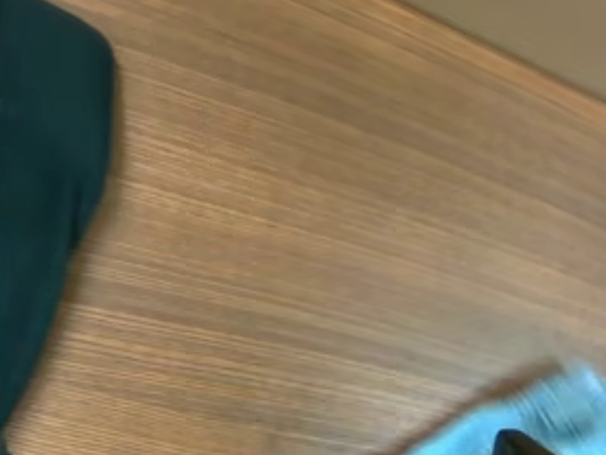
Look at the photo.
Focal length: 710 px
Camera distance of the surface at (276,171) in meters? Reply in plain English.
Answer: From the lens, the surface at (276,171) is about 0.403 meters away.
Camera distance of the surface at (250,86) in meters? Reply in plain English.
Answer: From the lens, the surface at (250,86) is about 0.407 meters away.
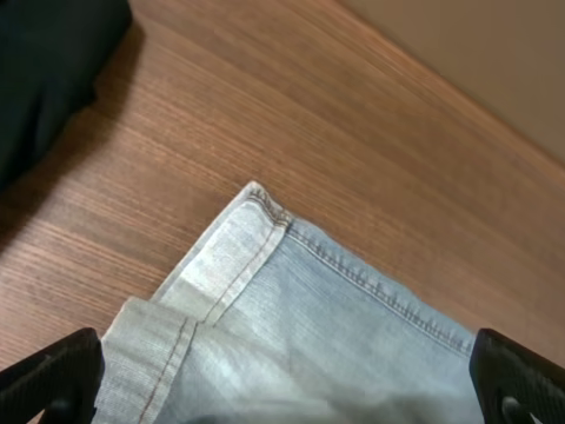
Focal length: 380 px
Camera distance of the surface at (331,141) in meters? Reply in plain English.
Answer: From the lens, the surface at (331,141) is about 0.268 meters away.
Camera distance of the surface at (125,325) in meters? Reply in plain English.
Answer: From the lens, the surface at (125,325) is about 0.199 meters away.
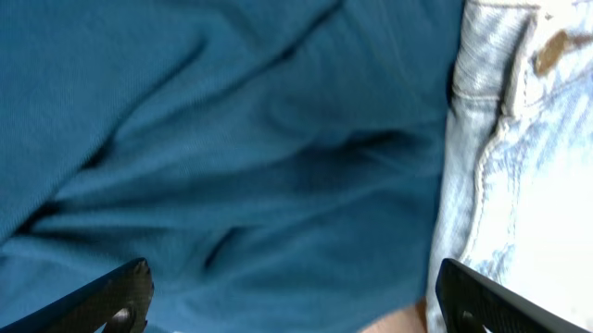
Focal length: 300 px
Camera distance of the surface at (142,279) in meters? Reply in plain English.
Answer: From the lens, the surface at (142,279) is about 0.090 meters away.
Camera distance of the surface at (321,38) in meters? Reply in plain English.
Answer: From the lens, the surface at (321,38) is about 0.139 meters away.
